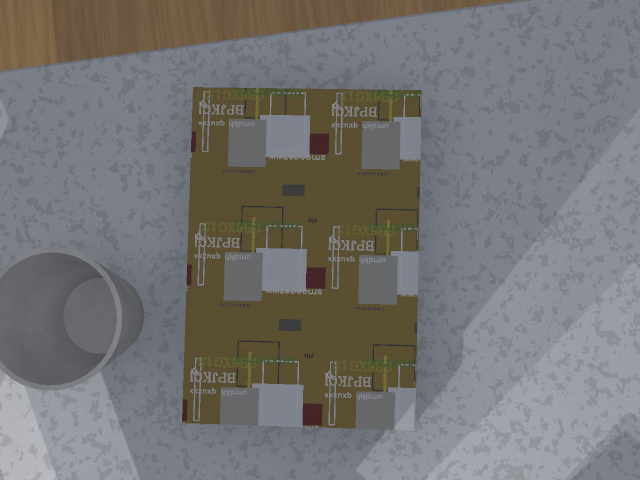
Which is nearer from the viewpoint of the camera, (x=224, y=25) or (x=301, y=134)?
(x=301, y=134)

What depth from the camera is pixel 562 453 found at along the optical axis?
0.637 m

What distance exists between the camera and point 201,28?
1304 millimetres

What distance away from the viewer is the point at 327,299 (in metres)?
0.625

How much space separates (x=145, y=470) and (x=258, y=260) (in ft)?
0.526

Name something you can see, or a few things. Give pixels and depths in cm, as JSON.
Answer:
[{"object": "book", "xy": [303, 258], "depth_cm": 62.7}]

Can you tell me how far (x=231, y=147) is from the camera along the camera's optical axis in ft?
2.080

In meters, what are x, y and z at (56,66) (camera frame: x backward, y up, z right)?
(-0.670, 0.118, -0.180)

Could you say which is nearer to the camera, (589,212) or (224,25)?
(589,212)

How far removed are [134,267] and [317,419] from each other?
0.524 feet

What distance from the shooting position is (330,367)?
622 mm

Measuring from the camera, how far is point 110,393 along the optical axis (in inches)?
25.78

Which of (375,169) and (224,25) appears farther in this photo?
(224,25)

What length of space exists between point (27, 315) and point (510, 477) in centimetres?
32.4

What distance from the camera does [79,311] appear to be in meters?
0.655

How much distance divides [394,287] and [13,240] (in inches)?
10.21

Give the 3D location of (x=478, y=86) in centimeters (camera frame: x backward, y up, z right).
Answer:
(-65.5, 10.2, 10.6)

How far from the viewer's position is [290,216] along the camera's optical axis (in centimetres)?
62.9
